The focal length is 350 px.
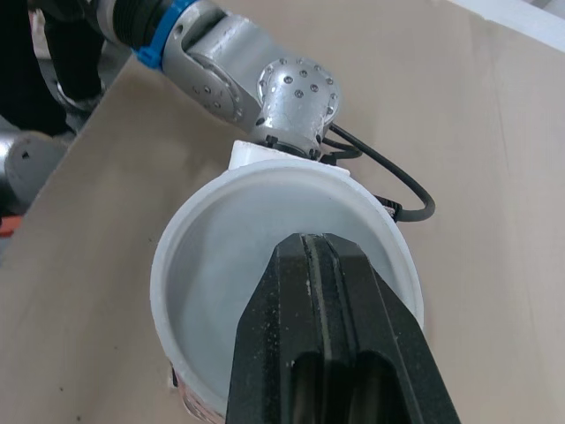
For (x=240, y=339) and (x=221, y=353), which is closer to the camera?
(x=240, y=339)

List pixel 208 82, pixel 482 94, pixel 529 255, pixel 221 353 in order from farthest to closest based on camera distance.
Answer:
pixel 482 94
pixel 529 255
pixel 208 82
pixel 221 353

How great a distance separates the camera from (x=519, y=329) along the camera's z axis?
10.51 inches

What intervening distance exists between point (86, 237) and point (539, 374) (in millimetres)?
334

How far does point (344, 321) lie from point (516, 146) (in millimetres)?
399

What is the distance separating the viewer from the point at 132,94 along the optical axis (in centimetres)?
26.8

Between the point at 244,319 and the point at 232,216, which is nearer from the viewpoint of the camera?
the point at 244,319

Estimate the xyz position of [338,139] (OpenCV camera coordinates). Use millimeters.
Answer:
(46, -63, 291)

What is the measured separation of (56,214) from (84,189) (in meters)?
0.02

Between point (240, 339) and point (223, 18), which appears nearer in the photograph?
point (240, 339)

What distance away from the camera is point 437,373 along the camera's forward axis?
0.185ft

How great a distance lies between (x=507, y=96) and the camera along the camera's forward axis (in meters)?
0.40

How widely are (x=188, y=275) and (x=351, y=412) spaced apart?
5.1 centimetres

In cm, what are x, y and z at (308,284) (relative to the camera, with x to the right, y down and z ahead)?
(0.5, 1.4, 6.9)

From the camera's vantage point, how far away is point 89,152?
0.24 metres

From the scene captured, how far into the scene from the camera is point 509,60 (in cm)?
44.1

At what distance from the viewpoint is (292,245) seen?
0.09m

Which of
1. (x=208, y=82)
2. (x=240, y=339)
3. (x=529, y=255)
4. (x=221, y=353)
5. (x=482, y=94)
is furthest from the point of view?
(x=482, y=94)

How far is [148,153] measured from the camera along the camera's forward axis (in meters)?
0.25

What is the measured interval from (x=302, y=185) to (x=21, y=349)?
18.7cm

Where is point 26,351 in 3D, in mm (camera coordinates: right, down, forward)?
(-137, 74, 183)

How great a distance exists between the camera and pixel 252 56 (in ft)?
0.71

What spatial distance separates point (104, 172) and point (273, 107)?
0.13 meters
